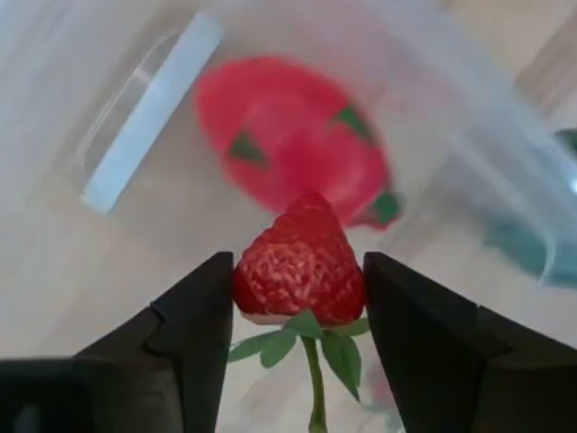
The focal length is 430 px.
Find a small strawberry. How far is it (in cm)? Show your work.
Pixel: (297, 289)
Endpoints: (242, 309), (360, 315)
Size in the image = sqrt((360 - 242)^2 + (315 - 309)^2) = 118 px
True size ≈ 2.7 cm
Distance from the camera = focal length * true size / size in the image = 430 * 2.7 / 118 = 9.8 cm
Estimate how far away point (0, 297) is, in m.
0.167
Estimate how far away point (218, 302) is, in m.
0.082
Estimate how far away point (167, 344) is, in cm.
6.1
